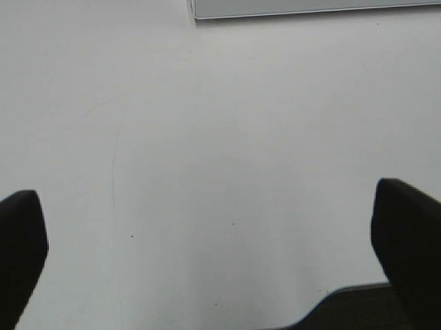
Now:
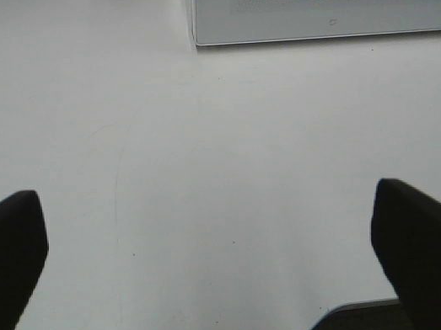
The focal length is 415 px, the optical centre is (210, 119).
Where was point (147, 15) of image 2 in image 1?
out of view
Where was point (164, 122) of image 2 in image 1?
[161, 100]
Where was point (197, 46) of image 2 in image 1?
[196, 20]
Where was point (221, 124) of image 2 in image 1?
[220, 102]
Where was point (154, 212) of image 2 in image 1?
[152, 193]
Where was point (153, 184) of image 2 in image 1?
[151, 165]
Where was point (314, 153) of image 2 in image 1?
[315, 133]
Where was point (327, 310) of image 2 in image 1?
[327, 292]
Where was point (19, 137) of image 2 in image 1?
[13, 115]
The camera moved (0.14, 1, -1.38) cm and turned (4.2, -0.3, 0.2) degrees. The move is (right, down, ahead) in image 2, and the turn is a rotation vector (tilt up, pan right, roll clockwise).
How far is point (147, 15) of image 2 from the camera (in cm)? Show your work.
Match in image 1: out of view, so can't triangulate
Estimated depth ≈ 61.2 cm
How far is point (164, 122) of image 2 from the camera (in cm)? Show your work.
Match in image 1: (161, 100)
Lens distortion: small
Corrected for the turn = (161, 100) rotated by (-4.2, 0.3, -0.2) degrees = (163, 131)
Disparity in y = 131 − 122 = 9 px, too small to triangulate
Estimated depth ≈ 47.9 cm
